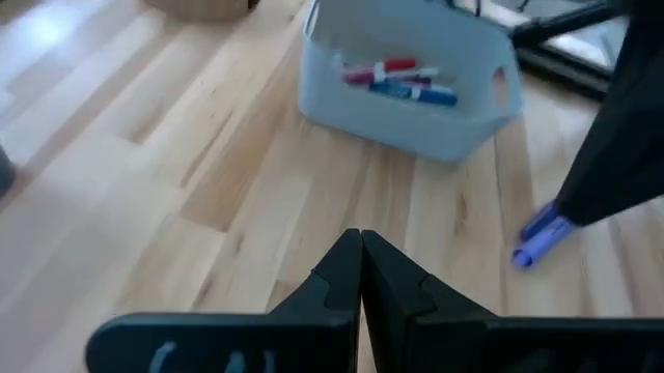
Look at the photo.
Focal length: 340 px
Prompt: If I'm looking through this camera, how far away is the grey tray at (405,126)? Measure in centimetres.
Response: 31.0 cm

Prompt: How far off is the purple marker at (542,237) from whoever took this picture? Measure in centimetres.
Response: 29.6 cm

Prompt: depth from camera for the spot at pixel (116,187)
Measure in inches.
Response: 9.4 in

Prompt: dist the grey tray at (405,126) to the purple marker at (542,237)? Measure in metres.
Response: 0.157 m

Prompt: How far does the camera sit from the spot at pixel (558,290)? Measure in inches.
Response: 11.4 in

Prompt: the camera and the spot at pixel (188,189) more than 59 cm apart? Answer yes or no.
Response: No

